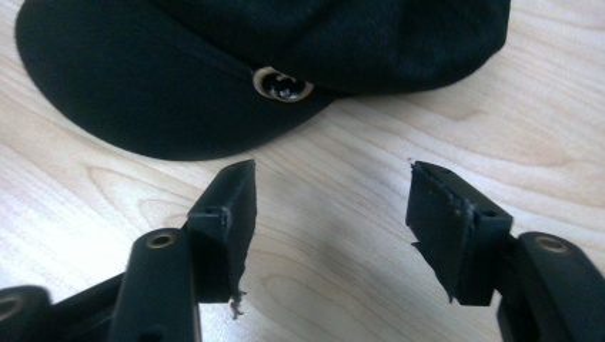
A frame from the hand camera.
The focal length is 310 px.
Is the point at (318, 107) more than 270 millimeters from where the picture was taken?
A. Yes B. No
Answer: B
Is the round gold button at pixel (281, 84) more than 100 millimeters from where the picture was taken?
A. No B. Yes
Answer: B
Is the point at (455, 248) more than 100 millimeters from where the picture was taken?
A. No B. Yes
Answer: A
